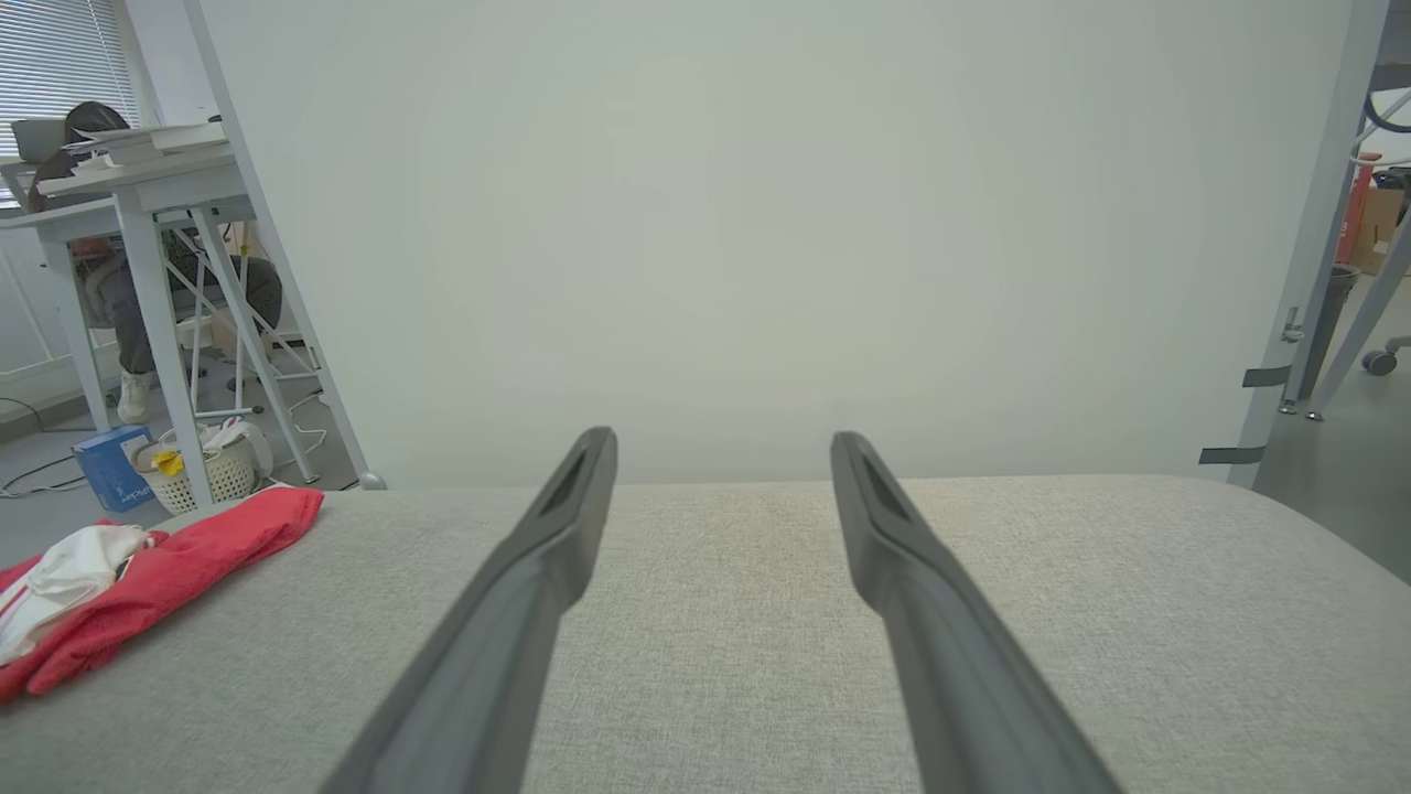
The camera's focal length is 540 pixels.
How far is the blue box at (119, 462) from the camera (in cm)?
127.6
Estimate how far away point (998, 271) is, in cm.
52.7
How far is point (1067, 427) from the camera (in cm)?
57.3
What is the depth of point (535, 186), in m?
0.579
